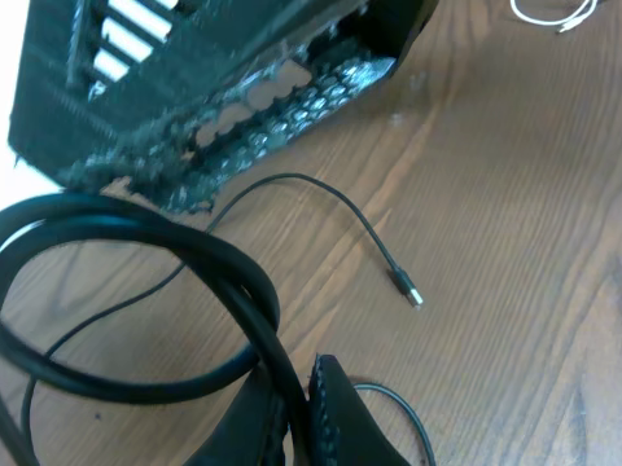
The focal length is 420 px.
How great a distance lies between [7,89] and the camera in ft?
1.281

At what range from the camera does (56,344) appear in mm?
385

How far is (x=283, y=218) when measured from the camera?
0.419m

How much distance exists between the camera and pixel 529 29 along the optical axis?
49.9 centimetres

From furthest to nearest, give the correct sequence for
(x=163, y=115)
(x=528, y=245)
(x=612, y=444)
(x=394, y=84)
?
(x=394, y=84) > (x=528, y=245) > (x=612, y=444) > (x=163, y=115)

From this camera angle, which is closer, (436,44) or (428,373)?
(428,373)

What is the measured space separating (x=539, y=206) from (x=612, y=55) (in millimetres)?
220

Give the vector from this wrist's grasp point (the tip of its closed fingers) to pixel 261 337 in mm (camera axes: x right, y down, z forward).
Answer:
(-6, -13, -12)

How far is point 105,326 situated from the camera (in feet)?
1.274

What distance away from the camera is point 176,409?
1.107ft

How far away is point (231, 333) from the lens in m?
0.364

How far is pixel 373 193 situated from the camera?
415 millimetres

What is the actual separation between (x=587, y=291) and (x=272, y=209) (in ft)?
0.921

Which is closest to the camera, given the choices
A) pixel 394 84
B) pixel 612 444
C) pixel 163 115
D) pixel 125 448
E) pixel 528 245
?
pixel 163 115

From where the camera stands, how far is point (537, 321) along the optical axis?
32.7 centimetres

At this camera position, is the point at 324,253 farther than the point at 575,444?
Yes

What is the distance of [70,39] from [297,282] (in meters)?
0.323

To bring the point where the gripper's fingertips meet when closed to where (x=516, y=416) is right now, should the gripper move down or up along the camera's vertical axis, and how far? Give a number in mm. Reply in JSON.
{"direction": "down", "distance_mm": 94}

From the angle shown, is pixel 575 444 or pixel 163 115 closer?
pixel 163 115

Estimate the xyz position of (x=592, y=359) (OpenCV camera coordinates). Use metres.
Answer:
(0.203, 0.091, 0.307)

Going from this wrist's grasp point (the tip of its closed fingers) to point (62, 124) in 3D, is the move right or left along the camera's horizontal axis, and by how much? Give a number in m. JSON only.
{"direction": "left", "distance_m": 0.037}

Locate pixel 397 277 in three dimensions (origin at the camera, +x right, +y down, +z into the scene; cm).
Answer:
(7.3, 3.8, 36.4)

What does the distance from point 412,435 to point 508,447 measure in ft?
0.208

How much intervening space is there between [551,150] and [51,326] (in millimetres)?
511

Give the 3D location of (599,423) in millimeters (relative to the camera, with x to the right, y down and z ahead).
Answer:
(194, 129, 286)

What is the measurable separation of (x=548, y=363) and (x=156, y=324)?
0.324 metres

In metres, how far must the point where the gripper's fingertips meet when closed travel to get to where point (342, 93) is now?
0.077
